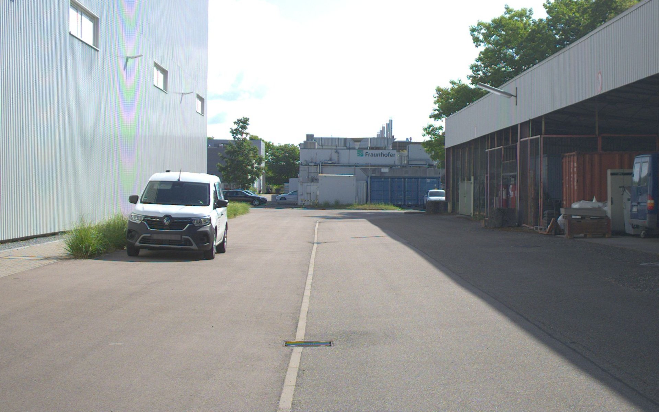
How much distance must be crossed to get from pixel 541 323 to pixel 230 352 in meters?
3.84

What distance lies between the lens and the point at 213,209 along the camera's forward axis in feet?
79.4

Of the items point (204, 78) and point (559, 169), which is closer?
point (559, 169)

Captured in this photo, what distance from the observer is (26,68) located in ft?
88.3

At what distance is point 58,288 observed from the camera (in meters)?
16.8

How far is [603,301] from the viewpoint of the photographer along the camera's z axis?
50.2 ft

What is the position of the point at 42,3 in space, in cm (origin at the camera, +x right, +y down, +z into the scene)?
(-685, -473, 2822)

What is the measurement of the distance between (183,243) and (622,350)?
1413 centimetres

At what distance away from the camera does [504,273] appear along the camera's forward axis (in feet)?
67.5

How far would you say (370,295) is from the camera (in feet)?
56.7

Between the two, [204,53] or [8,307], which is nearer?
[8,307]

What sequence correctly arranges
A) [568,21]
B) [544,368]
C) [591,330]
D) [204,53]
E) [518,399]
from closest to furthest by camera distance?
[518,399], [544,368], [591,330], [204,53], [568,21]

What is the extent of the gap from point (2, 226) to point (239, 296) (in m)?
10.1

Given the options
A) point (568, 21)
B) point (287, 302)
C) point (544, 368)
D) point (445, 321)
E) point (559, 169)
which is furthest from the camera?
point (568, 21)

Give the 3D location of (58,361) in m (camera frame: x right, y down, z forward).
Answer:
(-2.32, 1.36, 10.16)

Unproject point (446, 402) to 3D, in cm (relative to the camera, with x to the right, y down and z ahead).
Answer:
(86, 145, 854)

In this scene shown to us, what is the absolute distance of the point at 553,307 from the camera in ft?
48.3

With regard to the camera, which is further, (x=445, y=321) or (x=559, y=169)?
(x=559, y=169)

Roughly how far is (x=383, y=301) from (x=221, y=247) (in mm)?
8689

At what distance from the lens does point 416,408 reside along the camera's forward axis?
27.6ft

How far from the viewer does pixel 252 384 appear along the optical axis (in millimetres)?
9354

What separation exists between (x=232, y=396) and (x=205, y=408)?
0.58 meters

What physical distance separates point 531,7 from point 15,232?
58.2 metres
